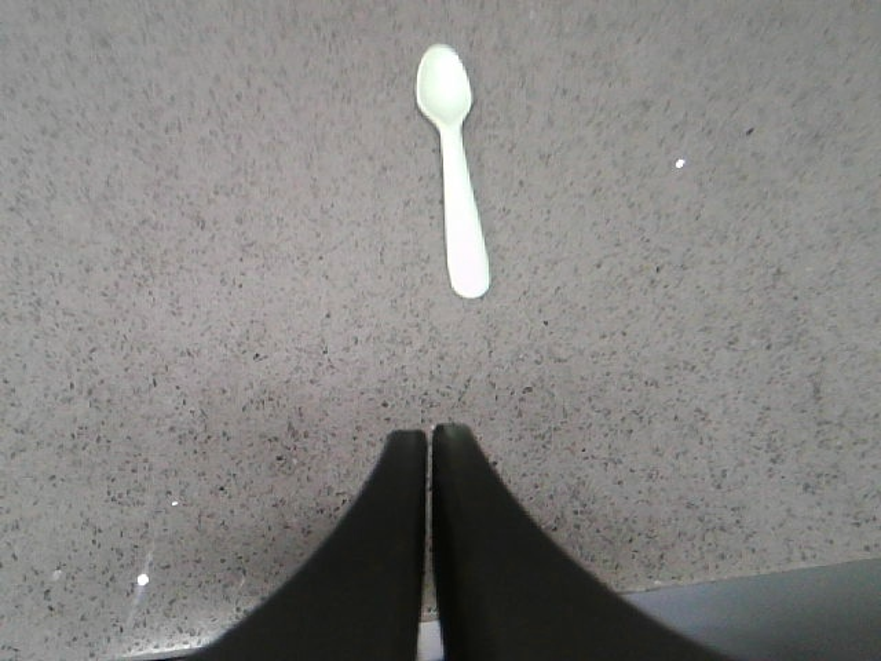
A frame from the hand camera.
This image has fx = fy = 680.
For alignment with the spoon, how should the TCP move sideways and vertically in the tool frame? Right: 1.5 cm, then up: 4.6 cm
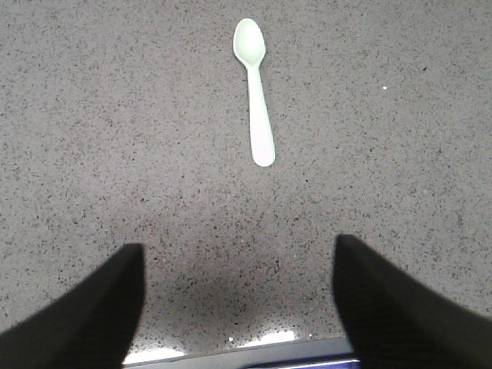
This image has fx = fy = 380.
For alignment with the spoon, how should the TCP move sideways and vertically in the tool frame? Right: 1.6 cm, then up: 4.7 cm
